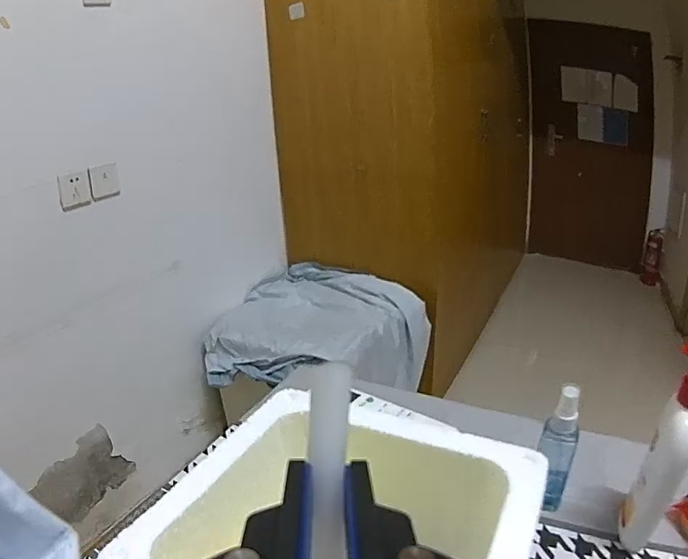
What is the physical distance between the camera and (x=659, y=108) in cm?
267.8

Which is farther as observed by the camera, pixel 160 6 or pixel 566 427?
pixel 160 6

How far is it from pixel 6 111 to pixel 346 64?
39.11 inches

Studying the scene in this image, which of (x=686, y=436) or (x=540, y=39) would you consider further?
(x=540, y=39)

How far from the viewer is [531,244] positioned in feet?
11.89

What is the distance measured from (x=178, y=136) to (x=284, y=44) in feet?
1.76

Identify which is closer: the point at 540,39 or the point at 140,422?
the point at 140,422

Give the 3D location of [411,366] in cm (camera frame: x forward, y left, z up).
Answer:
(140.2, -21.7, -27.5)

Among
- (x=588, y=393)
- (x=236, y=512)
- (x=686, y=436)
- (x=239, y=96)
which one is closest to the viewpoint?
(x=236, y=512)

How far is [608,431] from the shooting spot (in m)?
1.48

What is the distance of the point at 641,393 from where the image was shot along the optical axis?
1.69 metres

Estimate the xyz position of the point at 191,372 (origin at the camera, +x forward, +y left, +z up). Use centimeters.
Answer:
(130.7, 47.6, -27.9)

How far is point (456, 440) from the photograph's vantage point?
234mm

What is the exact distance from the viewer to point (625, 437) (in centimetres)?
143.1

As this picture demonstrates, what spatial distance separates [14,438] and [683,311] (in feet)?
10.51

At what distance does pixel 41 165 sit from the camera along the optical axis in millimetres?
820

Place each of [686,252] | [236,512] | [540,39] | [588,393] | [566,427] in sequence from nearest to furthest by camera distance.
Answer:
[236,512] < [566,427] < [588,393] < [686,252] < [540,39]

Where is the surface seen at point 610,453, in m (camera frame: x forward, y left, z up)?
(0.408, -0.305, -0.181)

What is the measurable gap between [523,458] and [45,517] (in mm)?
240

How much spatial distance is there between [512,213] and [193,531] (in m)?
2.92

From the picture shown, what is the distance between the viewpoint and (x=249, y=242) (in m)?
1.50

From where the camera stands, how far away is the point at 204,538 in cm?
19.7

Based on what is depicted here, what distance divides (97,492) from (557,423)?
1.19m
